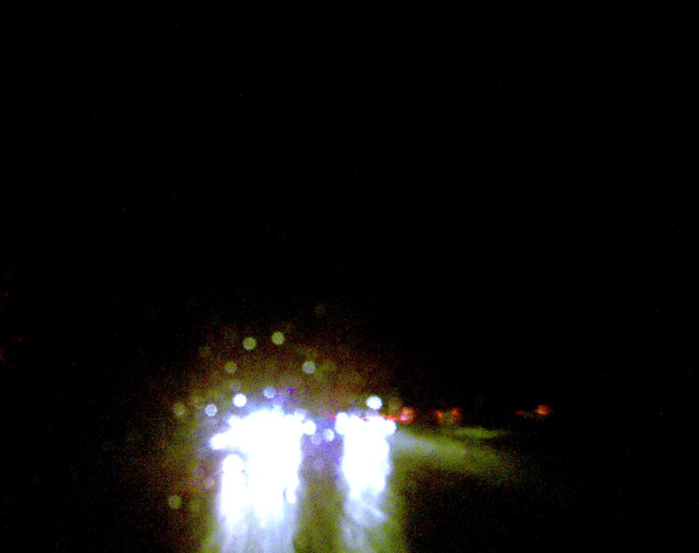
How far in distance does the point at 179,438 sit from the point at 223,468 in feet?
80.8

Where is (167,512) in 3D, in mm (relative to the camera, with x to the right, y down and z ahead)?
(-3247, 4125, 9544)

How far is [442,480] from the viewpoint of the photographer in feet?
44.8

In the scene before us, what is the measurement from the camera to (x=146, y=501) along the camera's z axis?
35.9 feet

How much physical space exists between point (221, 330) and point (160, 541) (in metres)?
45.0

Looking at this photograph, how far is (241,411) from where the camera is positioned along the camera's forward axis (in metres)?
27.8

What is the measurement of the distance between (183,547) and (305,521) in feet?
7.38

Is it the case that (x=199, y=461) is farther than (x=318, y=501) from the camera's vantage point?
Yes

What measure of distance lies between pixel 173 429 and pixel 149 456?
20774mm

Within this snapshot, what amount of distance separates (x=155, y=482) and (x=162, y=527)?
6.51 m

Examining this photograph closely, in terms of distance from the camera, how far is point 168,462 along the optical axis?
68.8 feet

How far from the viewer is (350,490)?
12.2m

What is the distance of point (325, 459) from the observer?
2047cm

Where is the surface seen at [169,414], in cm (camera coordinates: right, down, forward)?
(-1442, 1066, 4441)

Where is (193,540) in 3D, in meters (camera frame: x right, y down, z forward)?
(-2.12, 3.56, 7.28)

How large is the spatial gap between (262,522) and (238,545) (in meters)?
1.51

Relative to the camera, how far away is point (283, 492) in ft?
38.9

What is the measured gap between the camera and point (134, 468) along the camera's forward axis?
18346mm

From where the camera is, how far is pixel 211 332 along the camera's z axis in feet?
172
